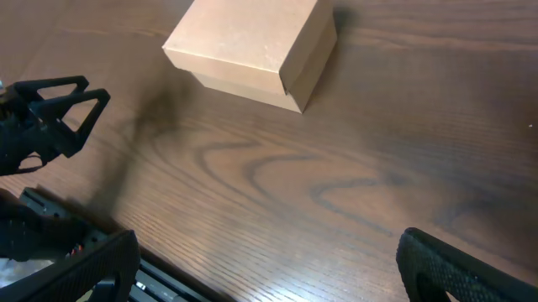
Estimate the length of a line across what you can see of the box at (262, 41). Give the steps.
Actual span ~ 21.8 cm
Opposite edges: (180, 20), (326, 59)
Span in pixels = sqrt((326 - 180)**2 + (59 - 20)**2) = 151 px
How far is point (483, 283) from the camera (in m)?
0.060
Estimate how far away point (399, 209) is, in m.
0.300
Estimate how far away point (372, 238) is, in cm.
29.9
